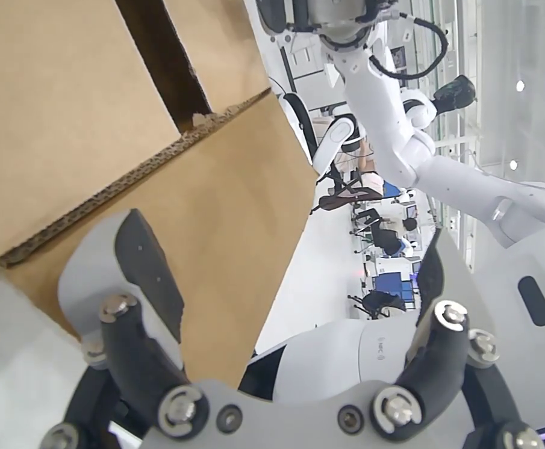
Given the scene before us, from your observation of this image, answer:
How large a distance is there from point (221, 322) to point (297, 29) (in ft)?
0.938

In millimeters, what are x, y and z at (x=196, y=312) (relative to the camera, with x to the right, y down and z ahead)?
(-41, 48, 160)

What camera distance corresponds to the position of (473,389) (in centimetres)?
7.1

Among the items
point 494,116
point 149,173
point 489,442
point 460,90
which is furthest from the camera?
point 494,116

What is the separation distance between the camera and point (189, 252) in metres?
0.166

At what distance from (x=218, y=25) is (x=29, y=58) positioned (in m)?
0.188

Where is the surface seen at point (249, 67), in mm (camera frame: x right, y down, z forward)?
(-24, -161, 289)

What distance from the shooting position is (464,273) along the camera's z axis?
9.3cm

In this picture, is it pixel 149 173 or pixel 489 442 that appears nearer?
pixel 489 442

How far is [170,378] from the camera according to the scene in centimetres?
7.0

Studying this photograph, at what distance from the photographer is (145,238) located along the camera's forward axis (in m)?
0.107

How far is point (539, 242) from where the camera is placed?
348 mm

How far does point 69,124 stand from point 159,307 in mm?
85

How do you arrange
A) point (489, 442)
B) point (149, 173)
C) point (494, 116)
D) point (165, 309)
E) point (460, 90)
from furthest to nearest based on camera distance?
point (494, 116) → point (460, 90) → point (149, 173) → point (165, 309) → point (489, 442)

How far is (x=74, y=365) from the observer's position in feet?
0.877

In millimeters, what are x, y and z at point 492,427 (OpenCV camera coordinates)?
(51, 48, 62)

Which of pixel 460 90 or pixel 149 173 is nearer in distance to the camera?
pixel 149 173

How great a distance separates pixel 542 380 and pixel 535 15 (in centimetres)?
692.8

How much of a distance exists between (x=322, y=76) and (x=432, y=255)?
3.265 metres

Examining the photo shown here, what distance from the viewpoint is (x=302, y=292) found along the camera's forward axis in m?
2.726

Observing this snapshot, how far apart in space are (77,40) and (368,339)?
1.685 feet

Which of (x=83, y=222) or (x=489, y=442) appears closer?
(x=489, y=442)

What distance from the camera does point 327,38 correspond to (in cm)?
33.9
